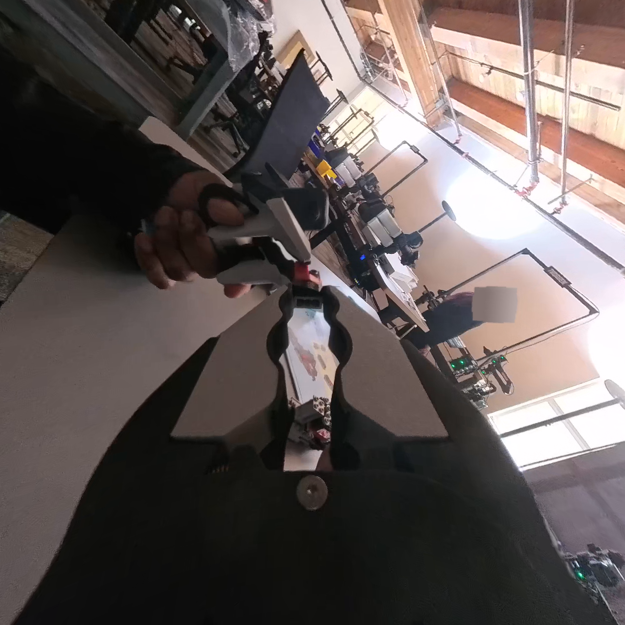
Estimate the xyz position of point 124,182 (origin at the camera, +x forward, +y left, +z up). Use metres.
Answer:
(0.221, 0.159, 0.110)

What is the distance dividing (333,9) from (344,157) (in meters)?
5.61

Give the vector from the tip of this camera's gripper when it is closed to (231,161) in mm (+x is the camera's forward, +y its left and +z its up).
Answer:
(2701, 876, 1628)

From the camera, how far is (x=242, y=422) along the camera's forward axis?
0.07m

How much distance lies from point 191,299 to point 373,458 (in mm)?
257

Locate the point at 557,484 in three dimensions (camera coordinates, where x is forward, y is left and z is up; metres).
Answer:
(2.526, -2.360, -1.654)

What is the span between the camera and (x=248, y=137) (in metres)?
3.25

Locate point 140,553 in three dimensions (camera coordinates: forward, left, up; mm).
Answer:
(43, 28, -39)

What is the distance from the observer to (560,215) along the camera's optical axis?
3544 mm

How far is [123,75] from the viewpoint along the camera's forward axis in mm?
1504

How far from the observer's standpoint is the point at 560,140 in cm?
339.2

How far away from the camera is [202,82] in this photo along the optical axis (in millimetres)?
1723

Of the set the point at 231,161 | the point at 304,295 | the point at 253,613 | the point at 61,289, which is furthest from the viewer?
the point at 231,161

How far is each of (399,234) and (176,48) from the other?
14.134ft

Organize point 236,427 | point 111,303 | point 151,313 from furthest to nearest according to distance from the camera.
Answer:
point 151,313
point 111,303
point 236,427

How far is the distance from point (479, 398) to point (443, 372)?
17.20 inches

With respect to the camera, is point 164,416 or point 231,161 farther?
point 231,161

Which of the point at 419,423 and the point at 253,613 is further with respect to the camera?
the point at 419,423

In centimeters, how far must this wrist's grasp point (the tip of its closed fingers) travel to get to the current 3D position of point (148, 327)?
15.2

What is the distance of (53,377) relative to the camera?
0.506 ft

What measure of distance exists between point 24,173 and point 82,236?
58mm

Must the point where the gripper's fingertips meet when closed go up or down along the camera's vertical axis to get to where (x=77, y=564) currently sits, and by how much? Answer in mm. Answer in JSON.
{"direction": "down", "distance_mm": 57}

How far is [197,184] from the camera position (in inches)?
8.65

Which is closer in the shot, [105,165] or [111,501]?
[111,501]

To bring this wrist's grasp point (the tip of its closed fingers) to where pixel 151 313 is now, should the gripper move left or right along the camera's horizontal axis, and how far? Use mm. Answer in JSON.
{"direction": "left", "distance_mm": 137}

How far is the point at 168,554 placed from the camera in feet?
0.14

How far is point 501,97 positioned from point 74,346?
6.11 metres
